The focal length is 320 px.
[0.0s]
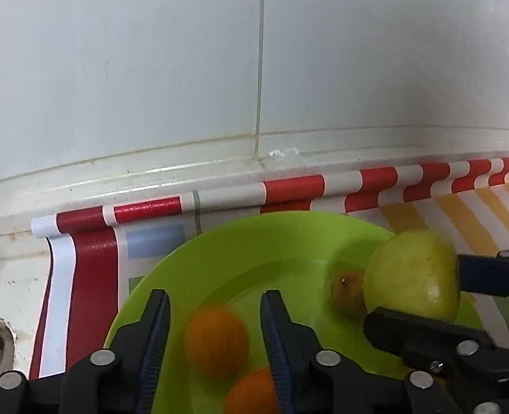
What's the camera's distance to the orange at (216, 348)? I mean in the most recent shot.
Roughly 5.3 inches.

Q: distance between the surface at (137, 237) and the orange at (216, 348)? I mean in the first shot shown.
Roughly 4.1 inches.

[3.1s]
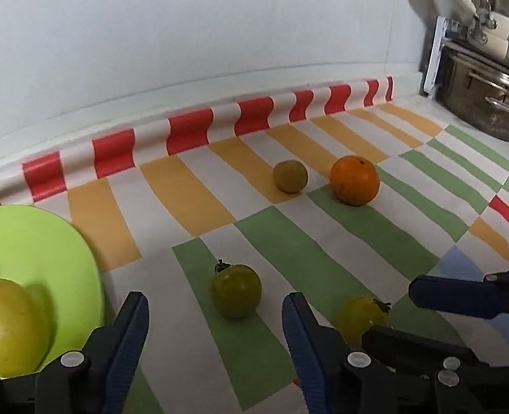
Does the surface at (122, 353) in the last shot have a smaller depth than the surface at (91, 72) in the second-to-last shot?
Yes.

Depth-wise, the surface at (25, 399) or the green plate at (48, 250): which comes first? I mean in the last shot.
The surface at (25, 399).

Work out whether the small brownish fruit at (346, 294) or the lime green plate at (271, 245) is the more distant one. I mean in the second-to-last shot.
The lime green plate.

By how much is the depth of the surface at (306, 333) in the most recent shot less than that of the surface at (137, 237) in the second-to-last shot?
4.4 inches.

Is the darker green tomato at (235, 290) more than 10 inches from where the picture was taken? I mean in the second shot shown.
No.

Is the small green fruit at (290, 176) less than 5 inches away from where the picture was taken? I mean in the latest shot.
No.

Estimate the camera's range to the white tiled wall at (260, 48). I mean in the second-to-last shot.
Roughly 6.6 inches.

